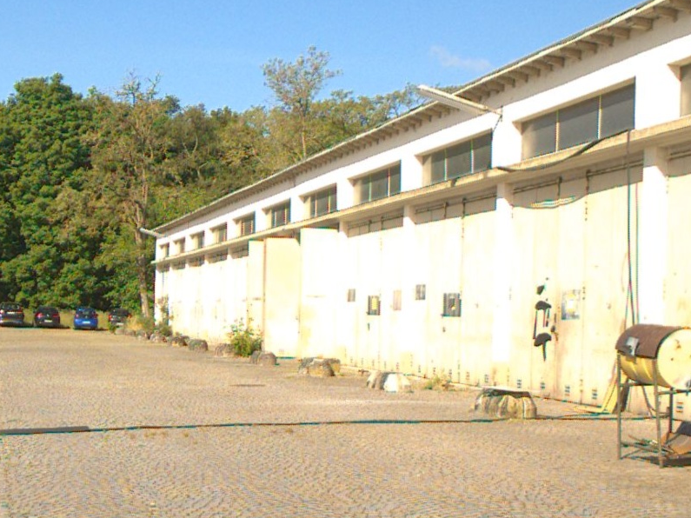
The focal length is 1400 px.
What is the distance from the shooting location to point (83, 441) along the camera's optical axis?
16640 millimetres

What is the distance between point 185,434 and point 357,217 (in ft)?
66.0

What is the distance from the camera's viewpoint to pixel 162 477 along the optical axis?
1303 centimetres

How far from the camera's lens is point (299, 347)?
126 ft

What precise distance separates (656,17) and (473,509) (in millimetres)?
11673

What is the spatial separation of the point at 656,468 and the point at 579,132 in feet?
35.3

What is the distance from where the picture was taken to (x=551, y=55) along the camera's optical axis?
23.8 m

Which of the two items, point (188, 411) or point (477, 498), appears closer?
point (477, 498)

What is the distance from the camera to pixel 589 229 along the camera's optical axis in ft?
76.7

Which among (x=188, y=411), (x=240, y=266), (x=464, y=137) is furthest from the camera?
(x=240, y=266)

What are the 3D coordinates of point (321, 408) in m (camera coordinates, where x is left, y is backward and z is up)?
(0.37, -21.50, -2.19)

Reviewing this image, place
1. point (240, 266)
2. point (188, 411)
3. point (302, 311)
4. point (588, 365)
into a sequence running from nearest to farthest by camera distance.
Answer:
point (188, 411), point (588, 365), point (302, 311), point (240, 266)

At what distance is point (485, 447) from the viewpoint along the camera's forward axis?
52.6ft

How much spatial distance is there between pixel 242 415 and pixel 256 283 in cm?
2625

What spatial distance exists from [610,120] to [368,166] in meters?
13.6

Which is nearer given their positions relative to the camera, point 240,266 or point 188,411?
point 188,411

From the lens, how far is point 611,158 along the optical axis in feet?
73.2

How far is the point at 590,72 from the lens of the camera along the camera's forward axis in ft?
75.9

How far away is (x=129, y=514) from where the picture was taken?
10.6m

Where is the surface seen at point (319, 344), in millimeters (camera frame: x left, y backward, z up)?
(708, -38450, -2225)

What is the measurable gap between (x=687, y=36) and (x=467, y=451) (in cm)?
757

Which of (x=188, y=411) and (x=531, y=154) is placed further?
(x=531, y=154)

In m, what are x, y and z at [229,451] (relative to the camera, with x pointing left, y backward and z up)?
(1.27, -15.36, -2.02)
